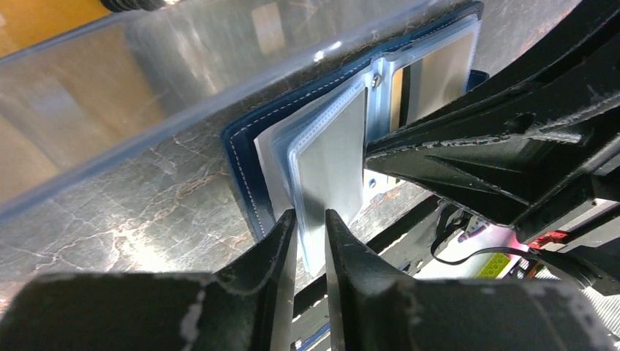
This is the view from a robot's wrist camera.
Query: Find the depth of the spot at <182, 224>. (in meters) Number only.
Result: 0.134
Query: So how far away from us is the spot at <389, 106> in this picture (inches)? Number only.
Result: 6.2
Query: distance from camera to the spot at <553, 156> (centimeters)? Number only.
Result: 12.7
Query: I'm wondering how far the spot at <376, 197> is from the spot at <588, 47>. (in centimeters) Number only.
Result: 14.1
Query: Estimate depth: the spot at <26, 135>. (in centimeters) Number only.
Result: 8.5
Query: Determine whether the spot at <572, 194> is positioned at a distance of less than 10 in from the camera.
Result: Yes
